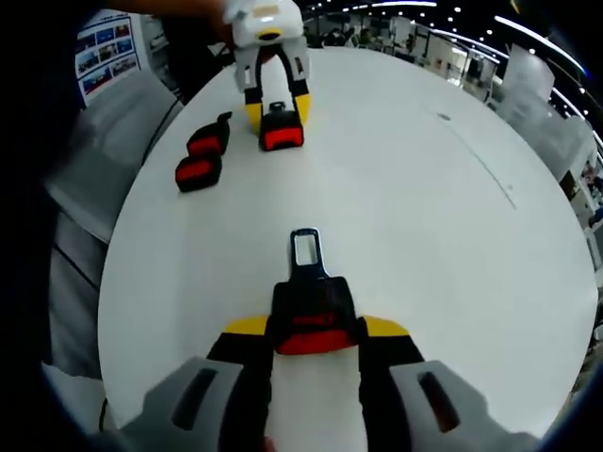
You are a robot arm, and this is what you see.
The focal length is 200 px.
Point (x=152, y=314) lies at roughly 129 mm from the camera.
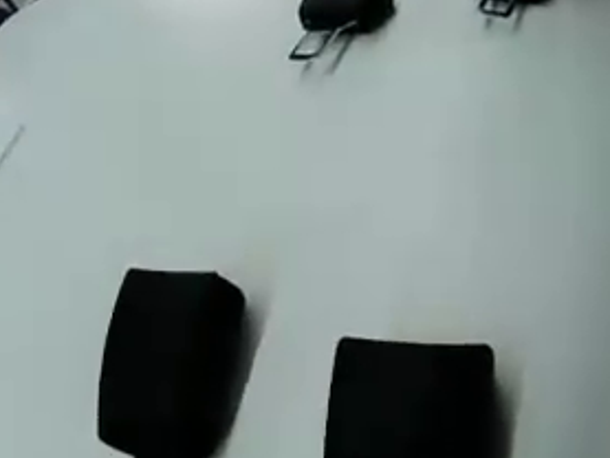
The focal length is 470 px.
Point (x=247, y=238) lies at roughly 215 mm from the camera.
